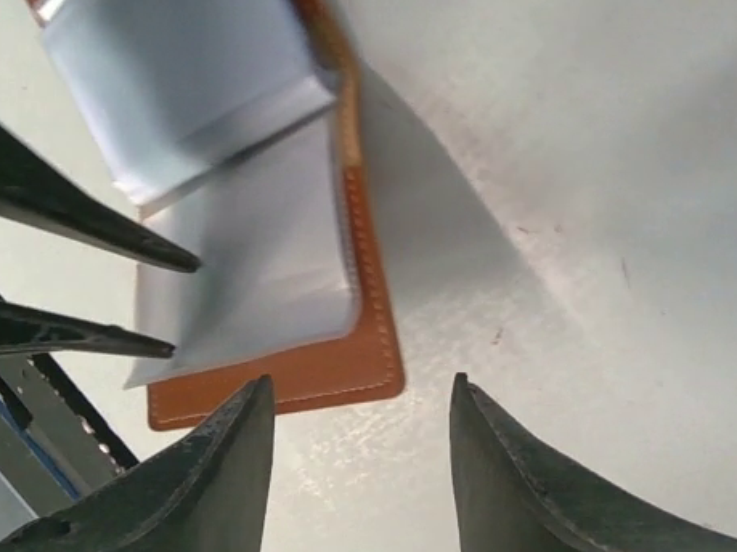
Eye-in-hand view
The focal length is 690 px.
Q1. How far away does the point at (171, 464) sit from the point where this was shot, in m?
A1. 0.095 m

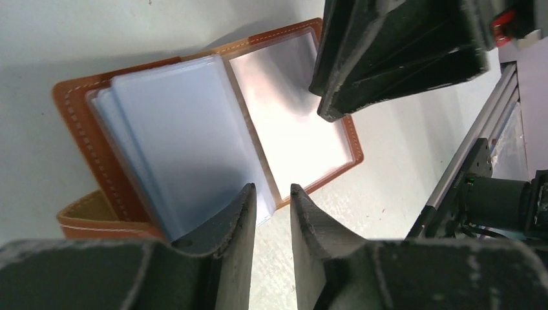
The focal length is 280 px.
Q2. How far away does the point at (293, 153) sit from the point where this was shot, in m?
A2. 0.180 m

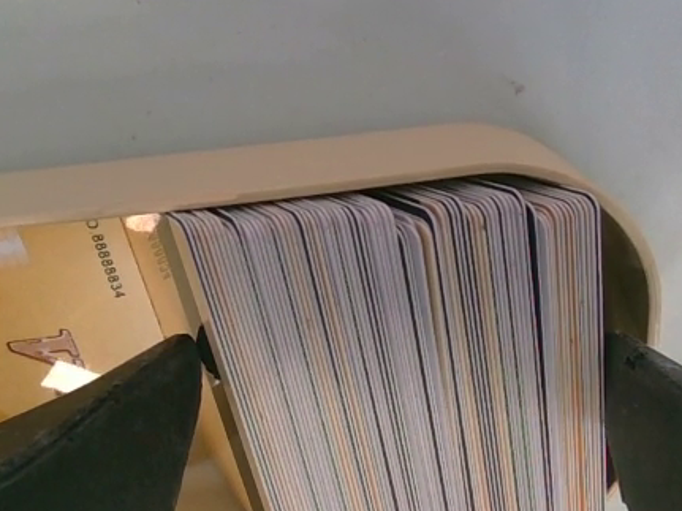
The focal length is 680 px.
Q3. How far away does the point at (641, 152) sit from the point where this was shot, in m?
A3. 0.168 m

